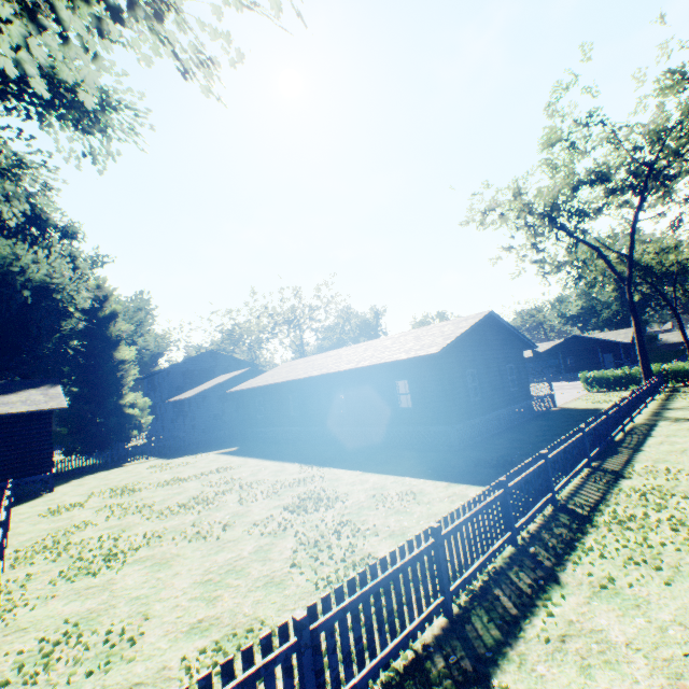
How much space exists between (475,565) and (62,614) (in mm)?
7711

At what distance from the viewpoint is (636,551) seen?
6082 mm

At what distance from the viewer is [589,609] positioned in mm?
4852

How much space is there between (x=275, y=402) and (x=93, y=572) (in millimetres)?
19029

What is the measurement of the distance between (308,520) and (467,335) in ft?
42.1

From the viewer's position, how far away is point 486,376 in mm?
19016

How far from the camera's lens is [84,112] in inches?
757

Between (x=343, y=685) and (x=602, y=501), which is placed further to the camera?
(x=602, y=501)

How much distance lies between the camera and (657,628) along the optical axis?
4.38 metres

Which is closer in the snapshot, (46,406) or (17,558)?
(17,558)

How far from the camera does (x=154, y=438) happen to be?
43.3 metres

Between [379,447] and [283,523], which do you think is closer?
[283,523]

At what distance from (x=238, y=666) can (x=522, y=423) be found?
65.1ft

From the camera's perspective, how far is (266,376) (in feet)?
98.8

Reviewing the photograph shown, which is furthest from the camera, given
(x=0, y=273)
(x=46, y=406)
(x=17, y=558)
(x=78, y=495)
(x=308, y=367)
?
(x=0, y=273)

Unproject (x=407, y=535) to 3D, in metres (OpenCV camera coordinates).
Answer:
(1.44, 4.38, 7.89)

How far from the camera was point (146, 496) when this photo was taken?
585 inches

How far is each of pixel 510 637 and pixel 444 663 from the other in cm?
100

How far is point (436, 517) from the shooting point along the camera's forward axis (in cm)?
869

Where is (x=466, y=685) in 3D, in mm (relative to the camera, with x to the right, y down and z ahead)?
(1399, 3900, 3943)

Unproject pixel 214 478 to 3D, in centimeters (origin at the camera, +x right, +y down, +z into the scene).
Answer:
(-629, 650, 1670)

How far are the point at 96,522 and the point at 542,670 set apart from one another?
13904 mm

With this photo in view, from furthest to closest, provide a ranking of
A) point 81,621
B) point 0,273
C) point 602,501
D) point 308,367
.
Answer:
point 0,273, point 308,367, point 602,501, point 81,621
